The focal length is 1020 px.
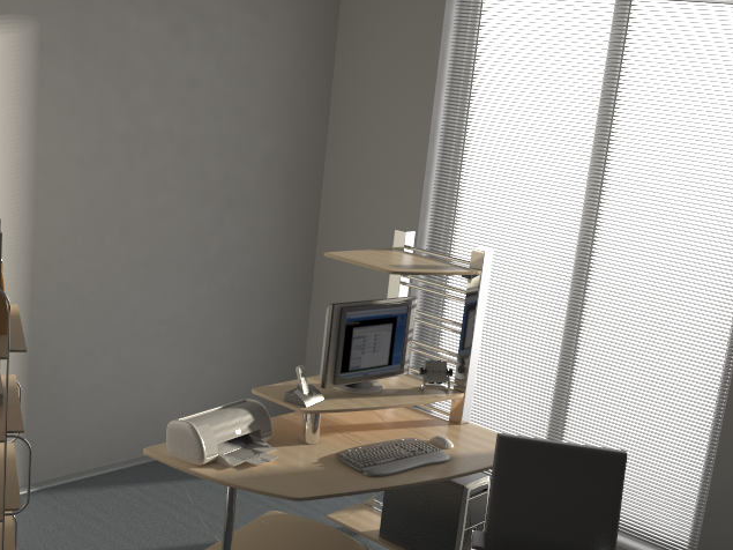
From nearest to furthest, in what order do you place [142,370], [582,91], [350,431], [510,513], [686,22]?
[510,513] < [350,431] < [686,22] < [582,91] < [142,370]

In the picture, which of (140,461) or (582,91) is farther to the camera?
(140,461)

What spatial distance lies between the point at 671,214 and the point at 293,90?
2.34m

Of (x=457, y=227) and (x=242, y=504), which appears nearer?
(x=242, y=504)

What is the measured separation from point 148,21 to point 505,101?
1891 mm

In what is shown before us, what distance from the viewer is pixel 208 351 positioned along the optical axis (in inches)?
238

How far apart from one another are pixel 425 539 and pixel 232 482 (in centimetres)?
120

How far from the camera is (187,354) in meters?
5.94

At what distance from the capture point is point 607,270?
17.2ft

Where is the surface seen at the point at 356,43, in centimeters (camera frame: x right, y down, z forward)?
(-6, -137, 620)

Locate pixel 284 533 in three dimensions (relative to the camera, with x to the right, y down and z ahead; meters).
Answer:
(-0.36, 1.13, 4.49)

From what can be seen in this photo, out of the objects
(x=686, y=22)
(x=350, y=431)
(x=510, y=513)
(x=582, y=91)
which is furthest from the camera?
(x=582, y=91)

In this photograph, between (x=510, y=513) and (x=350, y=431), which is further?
(x=350, y=431)

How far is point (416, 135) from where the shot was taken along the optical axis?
5.94 metres

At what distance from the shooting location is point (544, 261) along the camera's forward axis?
563 centimetres

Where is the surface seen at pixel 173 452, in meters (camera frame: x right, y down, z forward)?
(-0.75, 0.69, 4.02)

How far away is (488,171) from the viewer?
584 centimetres

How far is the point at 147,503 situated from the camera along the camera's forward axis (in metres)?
5.32

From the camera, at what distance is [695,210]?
501 cm

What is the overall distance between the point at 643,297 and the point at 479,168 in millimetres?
1182

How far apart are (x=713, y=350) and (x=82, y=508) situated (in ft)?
10.6

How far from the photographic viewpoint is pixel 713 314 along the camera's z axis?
16.3 ft

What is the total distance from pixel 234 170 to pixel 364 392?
1.90 m
